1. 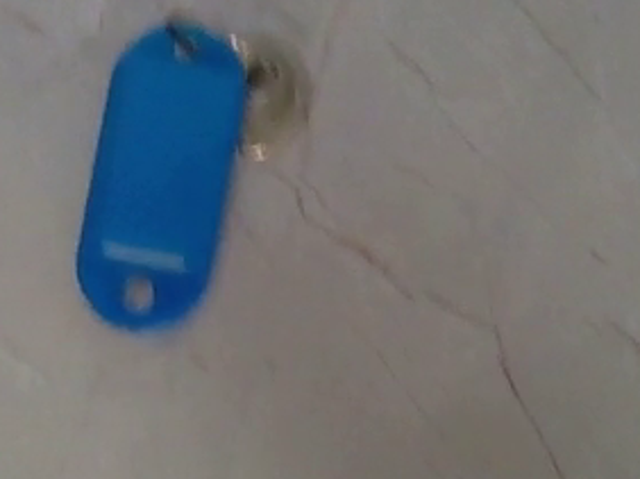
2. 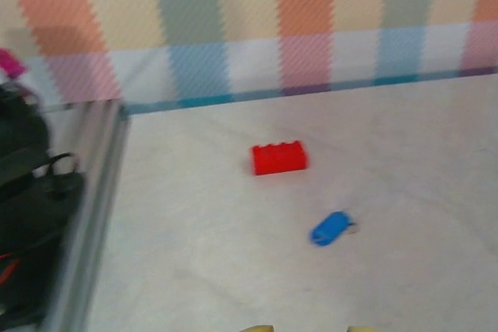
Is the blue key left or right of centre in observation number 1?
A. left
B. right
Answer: A
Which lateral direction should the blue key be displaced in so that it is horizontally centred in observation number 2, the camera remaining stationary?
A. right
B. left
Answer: B
